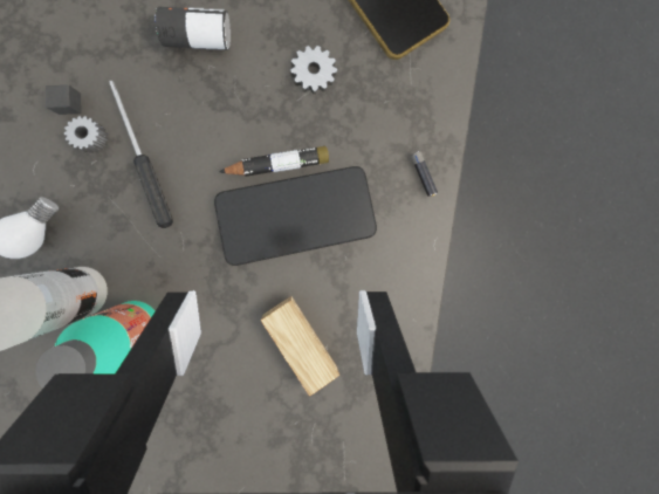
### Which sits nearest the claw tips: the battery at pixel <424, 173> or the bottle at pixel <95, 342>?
closer: the bottle

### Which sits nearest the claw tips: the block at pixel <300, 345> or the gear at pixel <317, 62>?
closer: the block

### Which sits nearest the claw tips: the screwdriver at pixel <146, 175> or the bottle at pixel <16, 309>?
closer: the bottle

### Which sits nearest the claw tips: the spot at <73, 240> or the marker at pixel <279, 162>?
closer: the marker at pixel <279, 162>

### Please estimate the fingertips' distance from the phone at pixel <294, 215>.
Around 213 mm, I'd say.

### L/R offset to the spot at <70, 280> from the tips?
I'd say 178 mm to the left.

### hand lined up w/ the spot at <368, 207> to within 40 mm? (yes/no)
no

